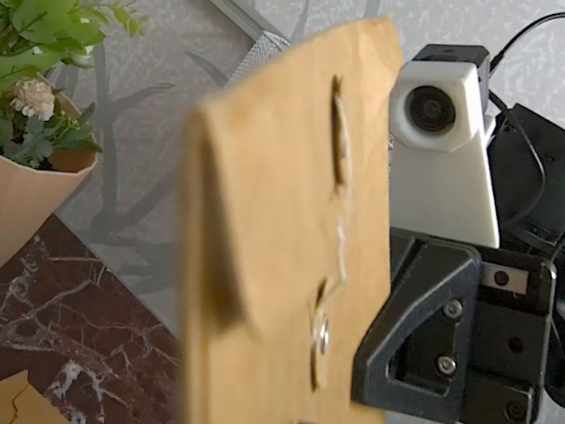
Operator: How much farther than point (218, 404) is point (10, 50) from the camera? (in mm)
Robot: 423
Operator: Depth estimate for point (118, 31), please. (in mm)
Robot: 782
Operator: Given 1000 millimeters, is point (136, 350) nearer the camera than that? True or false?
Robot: True
